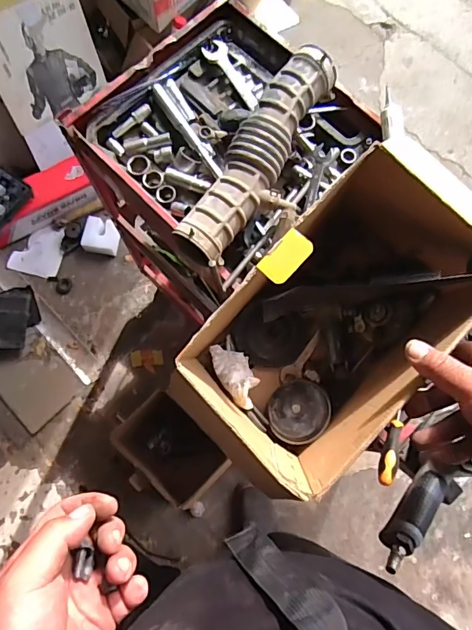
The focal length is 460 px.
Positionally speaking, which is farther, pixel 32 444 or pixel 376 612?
pixel 32 444

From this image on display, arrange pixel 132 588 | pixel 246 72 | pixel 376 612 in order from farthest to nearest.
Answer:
pixel 246 72, pixel 132 588, pixel 376 612

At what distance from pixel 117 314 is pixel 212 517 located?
68.2cm

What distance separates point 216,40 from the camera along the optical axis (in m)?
0.791

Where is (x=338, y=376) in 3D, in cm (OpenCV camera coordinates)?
(13.3, 8.0, 59.3)

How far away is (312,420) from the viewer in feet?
1.829

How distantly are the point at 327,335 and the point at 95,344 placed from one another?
1026 millimetres

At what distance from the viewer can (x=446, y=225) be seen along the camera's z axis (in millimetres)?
453

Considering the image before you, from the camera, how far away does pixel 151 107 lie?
2.501 feet

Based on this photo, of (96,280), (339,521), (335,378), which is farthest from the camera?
(96,280)

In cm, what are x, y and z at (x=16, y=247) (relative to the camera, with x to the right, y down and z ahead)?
(-72.9, -22.2, 151.5)

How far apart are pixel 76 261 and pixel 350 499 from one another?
3.692ft

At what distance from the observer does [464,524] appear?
51.91 inches

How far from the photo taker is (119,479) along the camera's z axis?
52.42 inches

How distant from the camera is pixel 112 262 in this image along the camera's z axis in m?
1.497

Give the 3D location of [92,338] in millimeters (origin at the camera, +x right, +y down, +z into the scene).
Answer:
(-453, 75, 1444)

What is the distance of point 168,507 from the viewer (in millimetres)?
1329

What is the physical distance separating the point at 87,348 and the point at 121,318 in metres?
0.140

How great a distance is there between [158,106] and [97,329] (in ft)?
2.831

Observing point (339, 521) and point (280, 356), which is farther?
point (339, 521)

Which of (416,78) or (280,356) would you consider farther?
(416,78)

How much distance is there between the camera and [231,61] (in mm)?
791

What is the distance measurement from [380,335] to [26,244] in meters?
1.312
